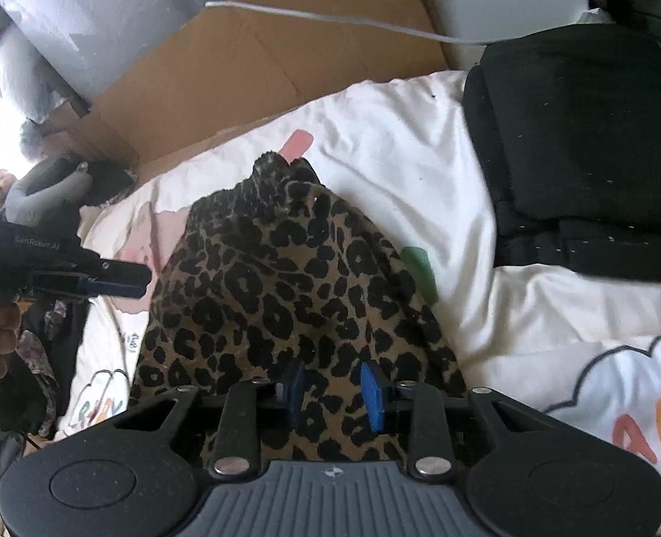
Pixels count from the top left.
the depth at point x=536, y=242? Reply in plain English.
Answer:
Point x=536, y=242 is at a depth of 19.8 cm.
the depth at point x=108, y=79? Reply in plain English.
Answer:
Point x=108, y=79 is at a depth of 55.8 cm.
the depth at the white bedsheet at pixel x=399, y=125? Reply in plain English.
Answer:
The white bedsheet at pixel x=399, y=125 is at a depth of 32.0 cm.
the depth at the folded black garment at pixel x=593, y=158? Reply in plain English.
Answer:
The folded black garment at pixel x=593, y=158 is at a depth of 17.6 cm.
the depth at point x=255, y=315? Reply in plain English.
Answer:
Point x=255, y=315 is at a depth of 23.7 cm.
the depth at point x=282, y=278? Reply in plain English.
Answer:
Point x=282, y=278 is at a depth of 24.8 cm.
